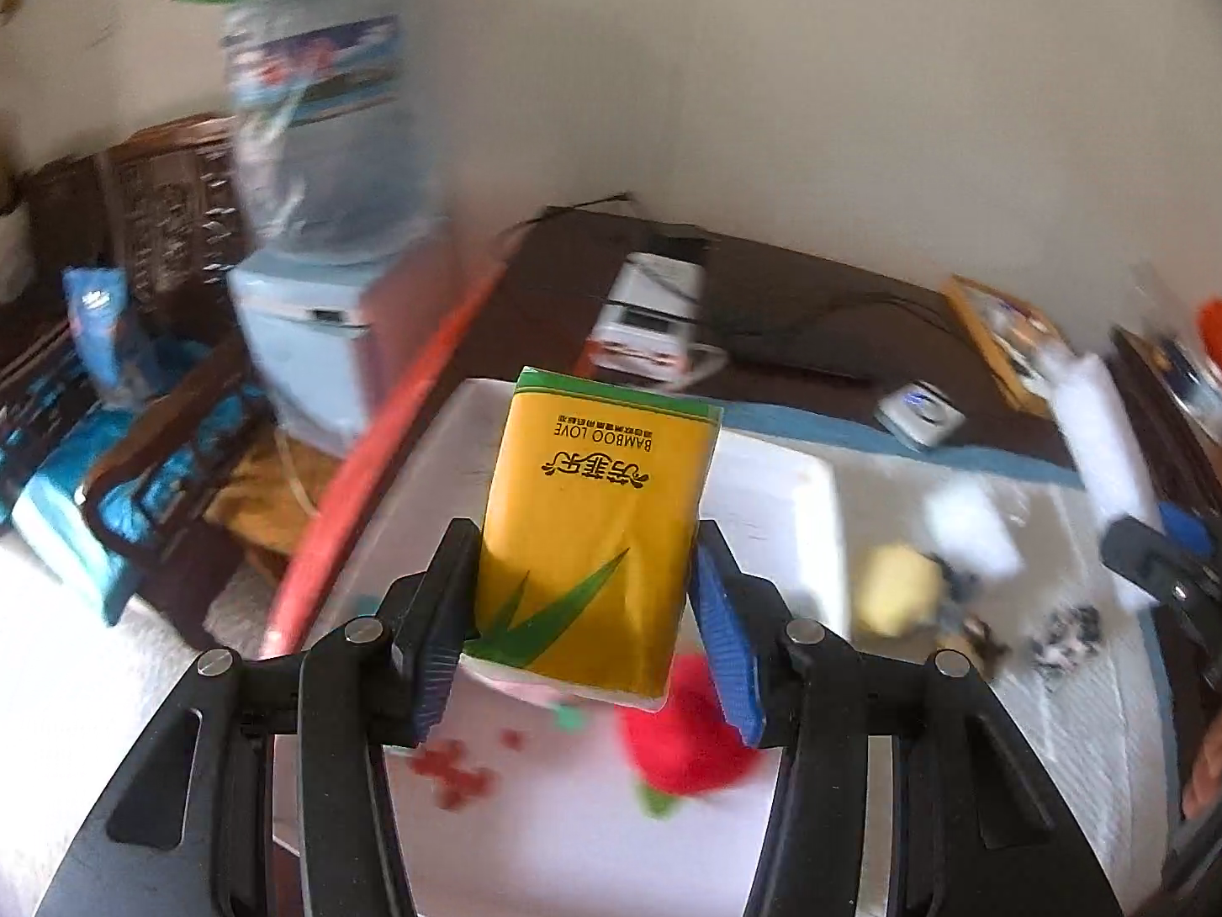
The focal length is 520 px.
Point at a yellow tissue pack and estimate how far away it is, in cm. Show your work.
Pixel: (598, 473)
Opposite edges: (485, 517), (689, 558)
Size in the image = √((689 − 485)² + (558 − 517)²) = 208 px
Real size ≈ 4.4 cm
Distance from the camera = focal length × real size ÷ size in the image = 520 × 4.4 ÷ 208 = 11.0 cm
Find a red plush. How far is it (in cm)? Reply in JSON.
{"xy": [682, 746], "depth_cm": 17.7}
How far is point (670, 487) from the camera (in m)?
0.110
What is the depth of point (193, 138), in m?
0.668
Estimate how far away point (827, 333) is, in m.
0.505
